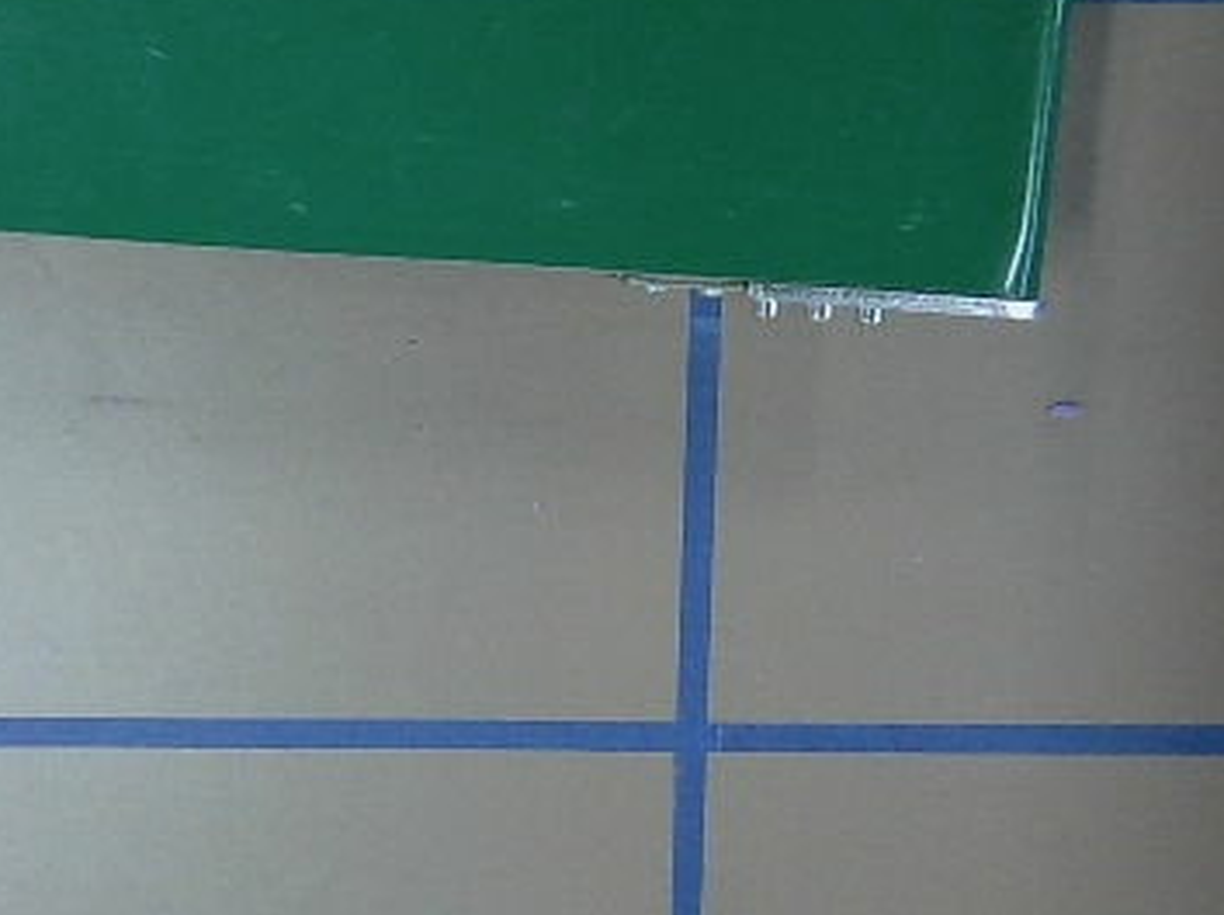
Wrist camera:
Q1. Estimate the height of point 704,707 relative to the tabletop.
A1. About 0.0 cm

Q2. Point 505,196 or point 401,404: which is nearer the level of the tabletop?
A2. Point 401,404

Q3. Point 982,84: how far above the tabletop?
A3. About 6.9 cm

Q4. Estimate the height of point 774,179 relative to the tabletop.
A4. About 6.9 cm

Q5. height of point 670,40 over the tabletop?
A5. About 6.8 cm

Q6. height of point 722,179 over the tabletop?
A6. About 6.9 cm

